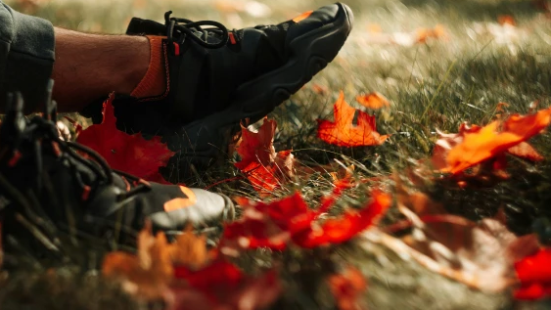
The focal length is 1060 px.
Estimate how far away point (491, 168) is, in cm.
86.0
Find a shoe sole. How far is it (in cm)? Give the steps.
Location: (261, 93)
Edge pixels: (175, 163), (353, 19)
Size in the image = √((353 − 175)² + (163 − 19)²) = 229 px
Real size ≈ 22.0 cm
Depth = focal length × real size ÷ size in the image = 1060 × 22.0 ÷ 229 = 101.8 cm
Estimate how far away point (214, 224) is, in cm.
83.1
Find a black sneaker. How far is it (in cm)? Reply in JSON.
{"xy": [49, 194], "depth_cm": 78.5}
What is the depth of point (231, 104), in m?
1.033
